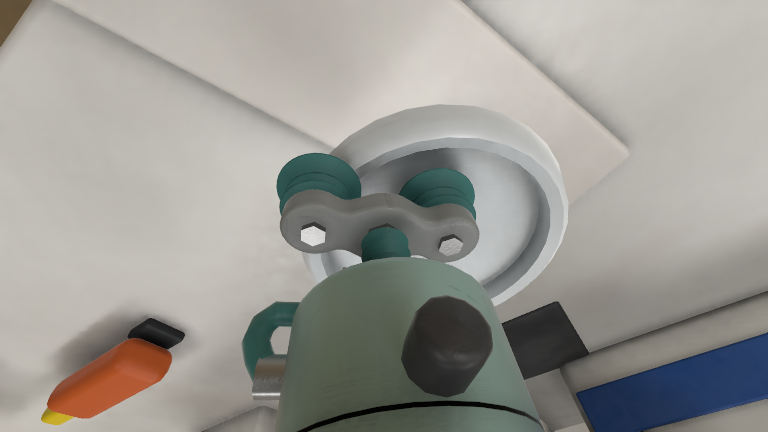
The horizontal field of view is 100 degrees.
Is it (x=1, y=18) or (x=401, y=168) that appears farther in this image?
(x=1, y=18)

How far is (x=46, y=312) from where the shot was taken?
45.2 centimetres

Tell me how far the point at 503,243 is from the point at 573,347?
0.586m

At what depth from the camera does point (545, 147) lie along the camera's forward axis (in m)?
0.134

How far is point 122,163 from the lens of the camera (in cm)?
32.1

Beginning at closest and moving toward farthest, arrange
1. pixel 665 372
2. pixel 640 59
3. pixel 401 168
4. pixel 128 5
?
1. pixel 401 168
2. pixel 128 5
3. pixel 640 59
4. pixel 665 372

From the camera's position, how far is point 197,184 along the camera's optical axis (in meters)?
0.342

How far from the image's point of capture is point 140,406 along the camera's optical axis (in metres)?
0.649

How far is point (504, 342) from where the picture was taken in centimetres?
6.4

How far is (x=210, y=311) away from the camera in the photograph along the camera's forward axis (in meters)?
0.476

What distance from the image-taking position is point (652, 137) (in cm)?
34.6

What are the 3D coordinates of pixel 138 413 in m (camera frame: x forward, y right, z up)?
(0.668, -0.509, -0.410)

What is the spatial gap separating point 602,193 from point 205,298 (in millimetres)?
542

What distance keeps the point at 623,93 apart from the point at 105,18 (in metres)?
0.442

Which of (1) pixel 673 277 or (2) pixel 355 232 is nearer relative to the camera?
(2) pixel 355 232

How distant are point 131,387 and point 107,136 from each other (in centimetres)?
36.6

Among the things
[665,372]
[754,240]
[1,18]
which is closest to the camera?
[754,240]

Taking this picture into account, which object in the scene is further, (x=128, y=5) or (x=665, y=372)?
(x=665, y=372)

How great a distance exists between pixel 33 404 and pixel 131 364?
1.322 ft

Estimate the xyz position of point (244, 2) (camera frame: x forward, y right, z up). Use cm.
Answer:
(23.2, -10.0, 15.4)

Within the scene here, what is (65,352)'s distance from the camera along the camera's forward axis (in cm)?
51.4

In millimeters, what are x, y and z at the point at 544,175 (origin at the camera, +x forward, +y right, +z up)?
(131, 66, 17)

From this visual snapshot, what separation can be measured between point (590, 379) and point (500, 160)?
0.674 m
